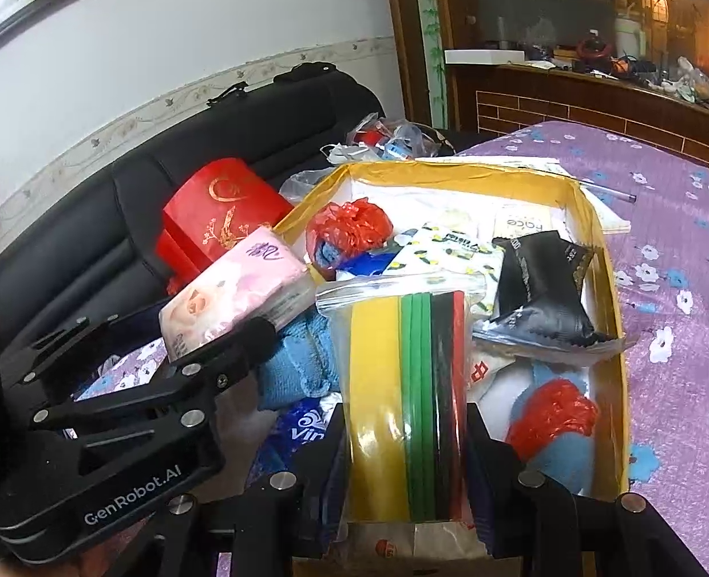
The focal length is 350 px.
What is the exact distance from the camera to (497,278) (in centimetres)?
16.3

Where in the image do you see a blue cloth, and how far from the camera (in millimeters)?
(302, 362), 155 millimeters

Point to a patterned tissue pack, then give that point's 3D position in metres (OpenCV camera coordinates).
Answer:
(446,254), at (0.045, -0.018, 0.172)

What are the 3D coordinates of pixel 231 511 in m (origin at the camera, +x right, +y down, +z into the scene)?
(-0.031, 0.051, 0.068)

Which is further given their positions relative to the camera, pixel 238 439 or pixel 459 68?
pixel 459 68

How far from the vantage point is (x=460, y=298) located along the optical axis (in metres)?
0.120

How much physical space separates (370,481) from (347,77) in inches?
55.72

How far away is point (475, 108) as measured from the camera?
46.68 inches

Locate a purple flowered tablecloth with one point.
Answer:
(708, 443)

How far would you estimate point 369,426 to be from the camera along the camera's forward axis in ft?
0.342

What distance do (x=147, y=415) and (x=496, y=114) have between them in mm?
1361

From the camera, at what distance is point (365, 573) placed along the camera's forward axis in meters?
0.107

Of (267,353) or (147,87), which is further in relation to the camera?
(147,87)

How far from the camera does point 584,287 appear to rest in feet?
0.648

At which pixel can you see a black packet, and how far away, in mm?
[543, 285], 145 mm

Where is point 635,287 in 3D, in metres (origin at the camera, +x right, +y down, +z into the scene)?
(0.204, -0.006, 0.198)

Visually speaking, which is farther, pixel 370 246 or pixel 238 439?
pixel 370 246

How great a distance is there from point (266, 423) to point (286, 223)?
155 mm

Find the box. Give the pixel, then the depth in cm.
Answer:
(617, 324), 13.3 cm

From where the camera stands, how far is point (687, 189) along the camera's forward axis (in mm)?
301

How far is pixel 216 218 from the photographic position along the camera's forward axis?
2.163 feet

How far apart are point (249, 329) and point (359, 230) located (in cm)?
11.0
